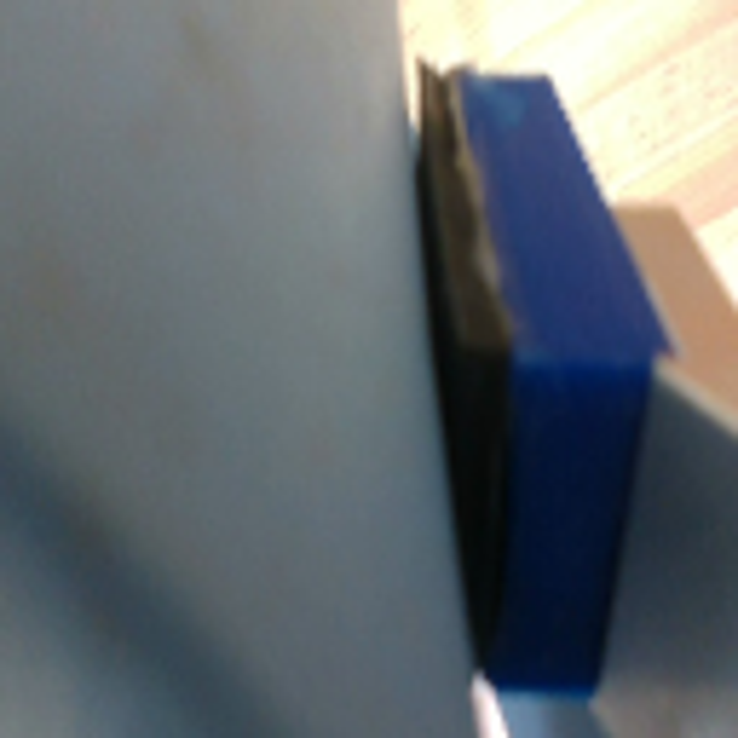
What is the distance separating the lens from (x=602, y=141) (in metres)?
0.34

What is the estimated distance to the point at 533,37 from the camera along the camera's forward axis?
321 millimetres

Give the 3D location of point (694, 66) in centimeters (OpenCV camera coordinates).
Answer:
(14.8, -10.3, 32.8)

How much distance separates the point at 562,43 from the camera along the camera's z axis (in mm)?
321

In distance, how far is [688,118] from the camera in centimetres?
33.5

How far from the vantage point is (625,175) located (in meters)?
0.34

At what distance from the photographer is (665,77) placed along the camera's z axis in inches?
12.92

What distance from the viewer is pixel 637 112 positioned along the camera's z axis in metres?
0.33

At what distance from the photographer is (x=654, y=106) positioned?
1.090 ft

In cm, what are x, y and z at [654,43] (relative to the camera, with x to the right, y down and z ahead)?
(12.8, -10.9, 32.3)

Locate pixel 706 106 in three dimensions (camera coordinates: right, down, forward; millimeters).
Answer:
(156, -91, 334)

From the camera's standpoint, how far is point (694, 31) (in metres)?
0.32
